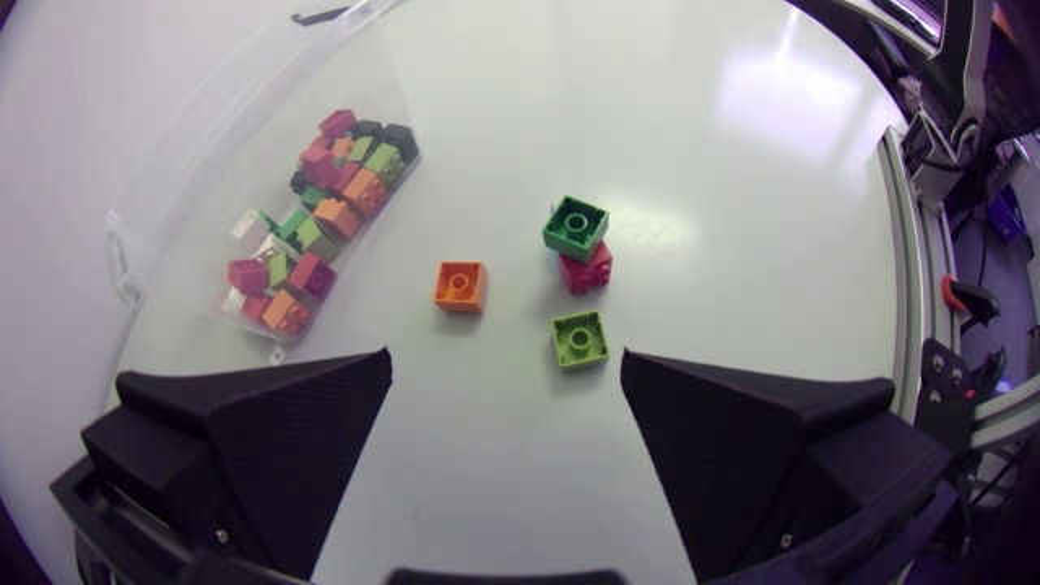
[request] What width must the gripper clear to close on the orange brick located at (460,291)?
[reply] 1.5 in
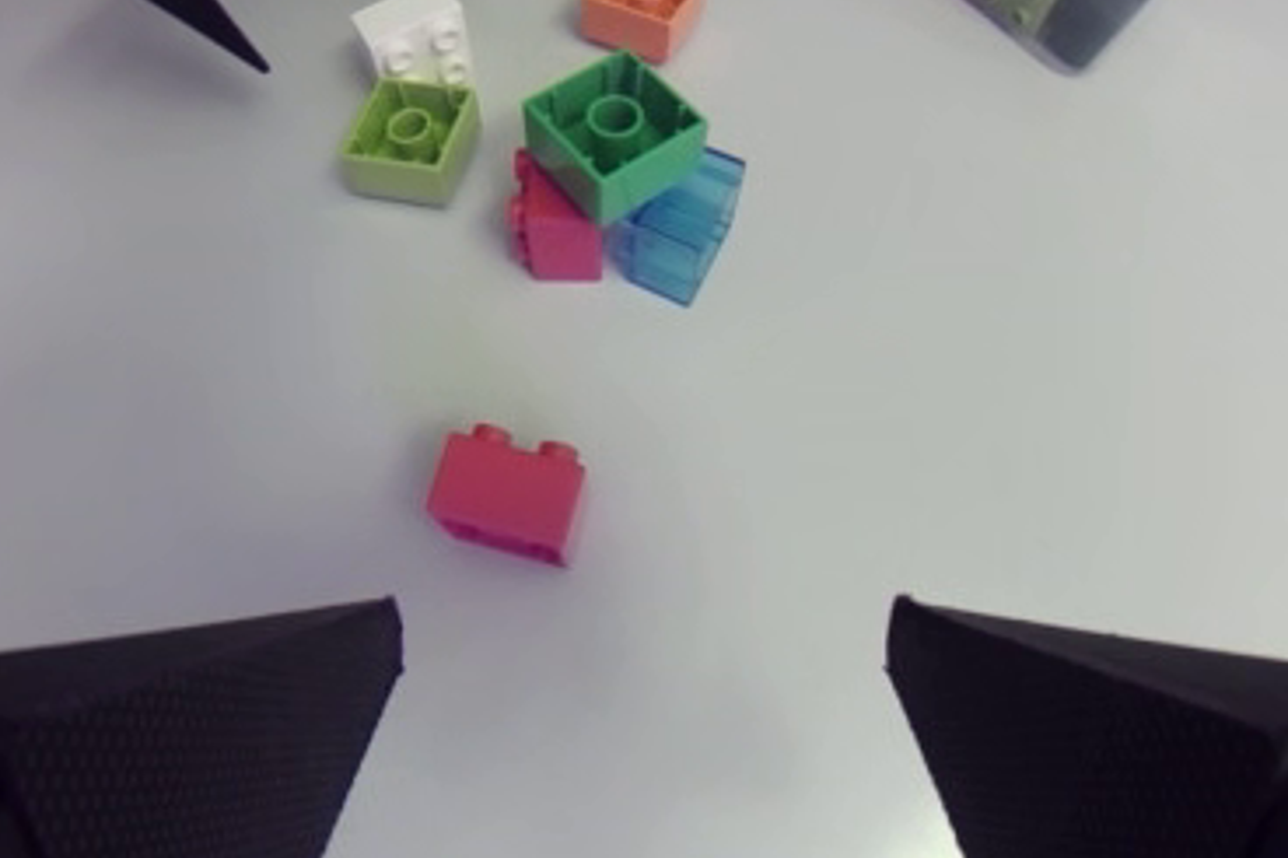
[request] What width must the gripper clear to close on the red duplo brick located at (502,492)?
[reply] 0.9 in
